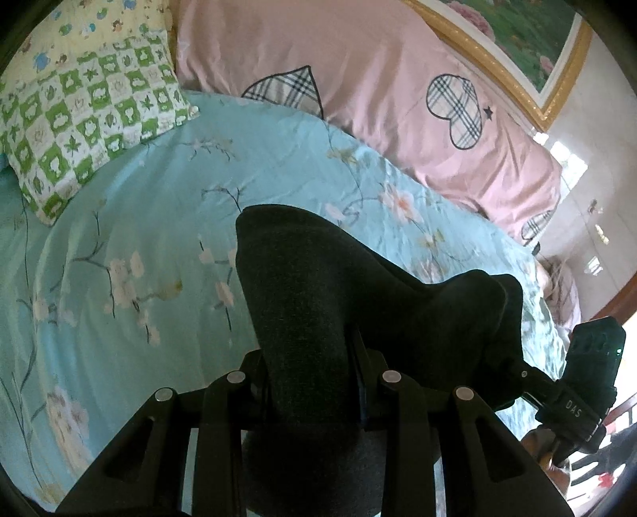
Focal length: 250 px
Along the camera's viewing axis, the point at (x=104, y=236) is 189 millimeters out.
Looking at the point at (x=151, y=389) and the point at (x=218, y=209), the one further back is the point at (x=218, y=209).
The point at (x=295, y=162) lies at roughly 380 millimeters from the camera.
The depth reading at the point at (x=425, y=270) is 368 millimeters.
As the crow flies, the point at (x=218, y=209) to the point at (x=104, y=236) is 142 millimeters.
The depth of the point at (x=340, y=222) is 346 millimeters.
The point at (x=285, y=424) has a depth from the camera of 71 millimeters.
